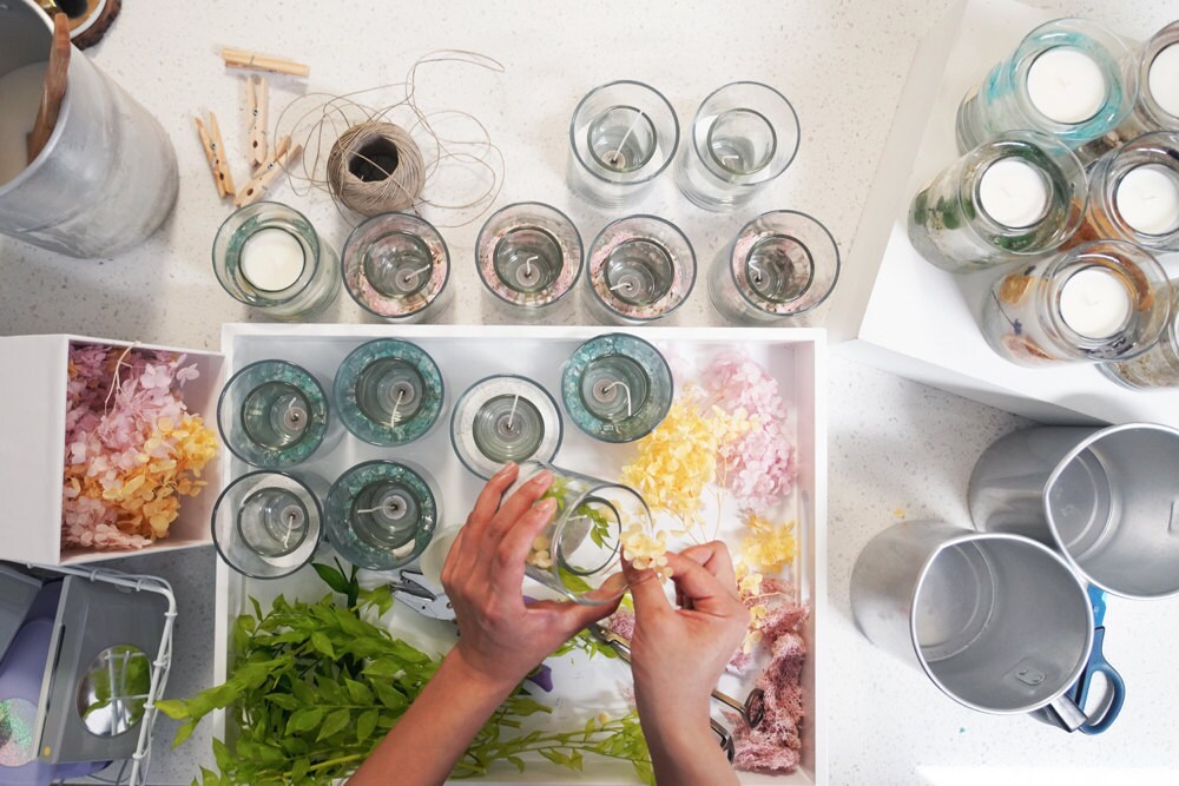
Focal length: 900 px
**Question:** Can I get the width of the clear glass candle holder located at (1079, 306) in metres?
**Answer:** ~0.074 m

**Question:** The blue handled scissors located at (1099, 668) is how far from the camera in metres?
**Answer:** ~0.616 m

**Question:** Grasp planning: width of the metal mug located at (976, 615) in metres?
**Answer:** ~0.124 m

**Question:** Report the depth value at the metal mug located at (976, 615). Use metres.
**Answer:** ~0.682 m

